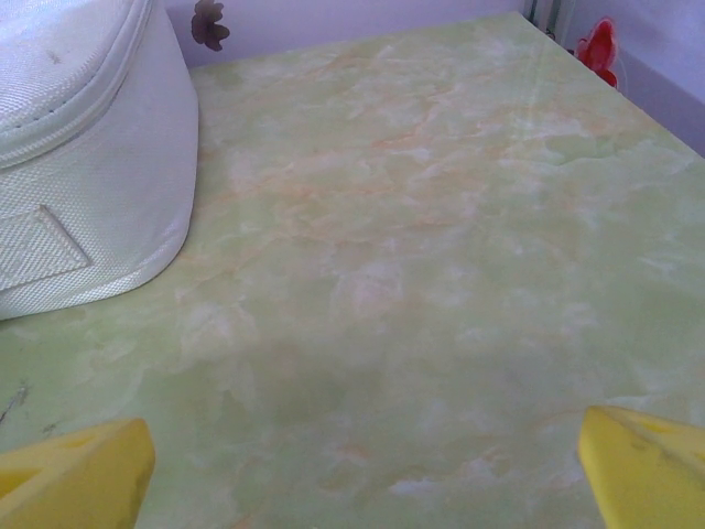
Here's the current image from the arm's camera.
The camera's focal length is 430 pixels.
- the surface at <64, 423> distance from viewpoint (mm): 168
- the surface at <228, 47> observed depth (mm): 390
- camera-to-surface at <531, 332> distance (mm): 179
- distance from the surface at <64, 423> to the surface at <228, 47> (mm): 343
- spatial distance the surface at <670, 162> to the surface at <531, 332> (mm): 150
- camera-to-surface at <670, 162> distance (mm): 242
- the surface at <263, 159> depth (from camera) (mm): 274
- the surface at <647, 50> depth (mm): 331
